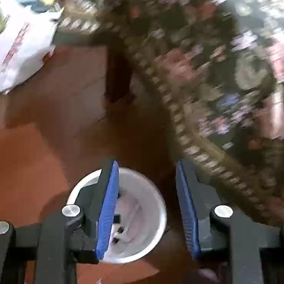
Prompt: Need the camera-distance difference: point (279, 105) minus point (89, 227). Use cm.
Response: 16.5 centimetres

Prompt: Need the camera-distance difference: point (89, 28) minus point (193, 27). Use cm.
Response: 8.9 centimetres

Prompt: Need the camera-distance difference: the dark table leg seen at (119, 78) minus point (182, 120). Use cm.
Response: 27.9 centimetres

Prompt: is point (203, 72) closer than 60 centimetres to the camera
Yes or no?
Response: yes

Prompt: Say how far point (89, 227) is from the dark table leg seen at (119, 78). Use cm.
Response: 56.1 centimetres

Prompt: Measure point (182, 120) to point (204, 46), straight line. Use cm.
Response: 10.5 centimetres

Prompt: I'm wondering how far point (279, 105) is from point (203, 72). Use cm.
Response: 10.4 centimetres

Prompt: Is point (204, 46) less than 10 centimetres from the camera? Yes or no?
Response: no

